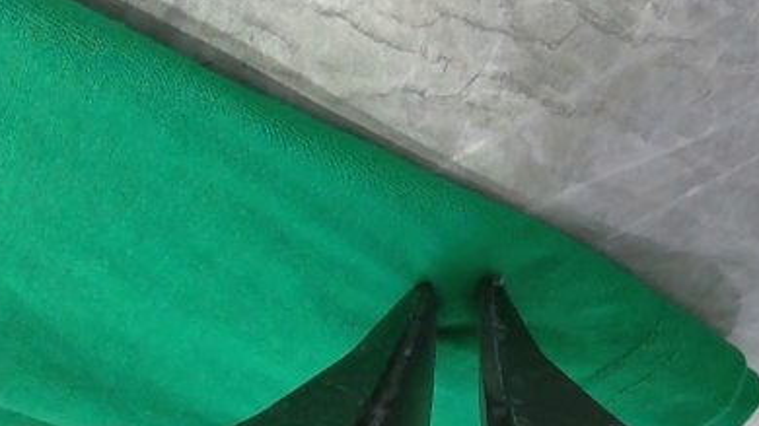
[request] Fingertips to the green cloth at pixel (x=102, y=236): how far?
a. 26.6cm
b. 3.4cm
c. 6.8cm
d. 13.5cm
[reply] c
